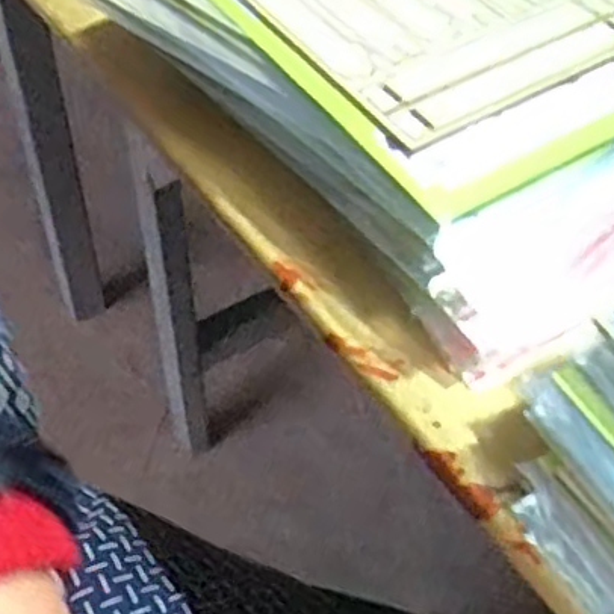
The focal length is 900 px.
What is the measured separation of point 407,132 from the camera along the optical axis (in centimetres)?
29.6

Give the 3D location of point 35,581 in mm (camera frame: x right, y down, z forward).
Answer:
(-83, 84, 277)

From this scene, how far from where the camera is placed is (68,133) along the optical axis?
1029 mm

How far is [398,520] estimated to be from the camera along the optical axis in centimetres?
107.1

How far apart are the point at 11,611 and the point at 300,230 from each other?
15.8 centimetres

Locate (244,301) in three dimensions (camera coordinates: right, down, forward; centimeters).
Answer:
(-6.8, -0.6, 97.5)

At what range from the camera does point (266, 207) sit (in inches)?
13.37

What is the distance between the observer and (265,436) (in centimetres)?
112.0

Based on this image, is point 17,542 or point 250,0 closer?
point 17,542

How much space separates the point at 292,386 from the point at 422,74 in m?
0.795

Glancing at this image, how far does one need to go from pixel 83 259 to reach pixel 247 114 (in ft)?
2.778

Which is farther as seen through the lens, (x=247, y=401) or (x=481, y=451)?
(x=247, y=401)

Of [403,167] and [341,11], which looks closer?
[403,167]

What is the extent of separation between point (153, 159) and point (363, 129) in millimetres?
509

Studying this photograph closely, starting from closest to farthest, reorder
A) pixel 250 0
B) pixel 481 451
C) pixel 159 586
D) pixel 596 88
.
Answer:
pixel 481 451 < pixel 596 88 < pixel 250 0 < pixel 159 586

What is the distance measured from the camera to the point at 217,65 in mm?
337

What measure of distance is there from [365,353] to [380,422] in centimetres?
75.8

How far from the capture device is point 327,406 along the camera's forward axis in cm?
107.4

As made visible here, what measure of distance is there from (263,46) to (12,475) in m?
0.176

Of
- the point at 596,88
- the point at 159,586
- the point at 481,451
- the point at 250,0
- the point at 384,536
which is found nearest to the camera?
the point at 481,451

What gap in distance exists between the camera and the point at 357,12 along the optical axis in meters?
0.345

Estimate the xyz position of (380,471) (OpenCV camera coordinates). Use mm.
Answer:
(87, 194, 1065)

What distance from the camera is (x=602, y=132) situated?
1.003 feet
